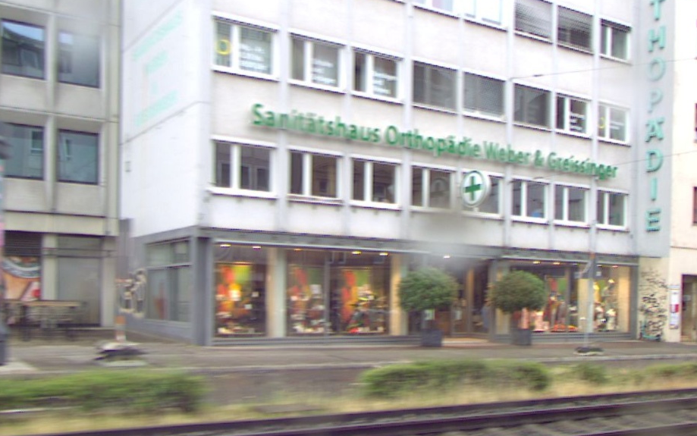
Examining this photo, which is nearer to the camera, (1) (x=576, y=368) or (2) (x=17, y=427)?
(2) (x=17, y=427)

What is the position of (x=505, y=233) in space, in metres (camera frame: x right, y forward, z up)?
(5.63, 27.49, -0.56)

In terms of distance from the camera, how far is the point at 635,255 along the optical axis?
3131 cm

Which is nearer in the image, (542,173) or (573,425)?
(573,425)

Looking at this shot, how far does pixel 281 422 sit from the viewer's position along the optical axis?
8.43 meters

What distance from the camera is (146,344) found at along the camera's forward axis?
18830mm

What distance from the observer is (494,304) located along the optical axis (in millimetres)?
27121

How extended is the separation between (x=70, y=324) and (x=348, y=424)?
62.6ft

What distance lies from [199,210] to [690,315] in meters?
21.7

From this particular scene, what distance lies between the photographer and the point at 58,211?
2557 centimetres

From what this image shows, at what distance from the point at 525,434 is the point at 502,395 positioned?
1.96 metres

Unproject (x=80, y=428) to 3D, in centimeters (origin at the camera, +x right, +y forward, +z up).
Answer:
(-274, 728, -205)

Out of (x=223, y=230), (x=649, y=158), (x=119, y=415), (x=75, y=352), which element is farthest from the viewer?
(x=649, y=158)

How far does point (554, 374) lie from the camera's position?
11848 millimetres

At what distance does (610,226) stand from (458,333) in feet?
28.5

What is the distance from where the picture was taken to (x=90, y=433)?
7.25m

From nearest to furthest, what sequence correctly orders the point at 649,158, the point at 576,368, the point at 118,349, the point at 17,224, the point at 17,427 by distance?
1. the point at 17,427
2. the point at 576,368
3. the point at 118,349
4. the point at 17,224
5. the point at 649,158

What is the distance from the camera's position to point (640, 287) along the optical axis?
31011 mm

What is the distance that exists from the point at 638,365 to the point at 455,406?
15.6ft

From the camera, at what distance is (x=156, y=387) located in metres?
8.24

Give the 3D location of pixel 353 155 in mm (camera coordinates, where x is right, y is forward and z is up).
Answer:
(112, 24067, 1883)

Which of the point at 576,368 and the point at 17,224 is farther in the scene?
the point at 17,224

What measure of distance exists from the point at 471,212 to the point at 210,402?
62.5 feet
